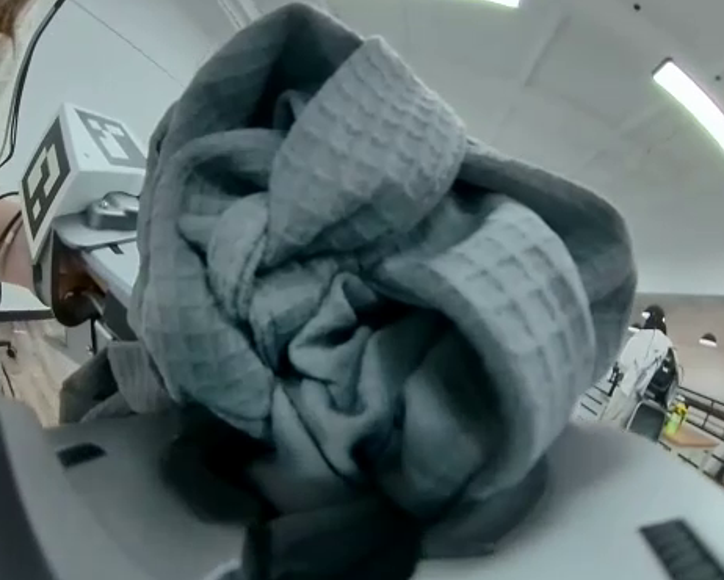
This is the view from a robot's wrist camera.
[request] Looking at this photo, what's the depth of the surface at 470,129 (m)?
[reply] 3.2
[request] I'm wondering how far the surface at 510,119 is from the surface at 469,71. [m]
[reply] 1.0
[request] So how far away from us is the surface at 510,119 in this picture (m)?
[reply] 2.6
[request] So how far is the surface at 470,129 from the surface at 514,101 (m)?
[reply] 1.0
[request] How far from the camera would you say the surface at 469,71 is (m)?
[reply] 2.1
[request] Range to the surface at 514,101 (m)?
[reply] 2.2
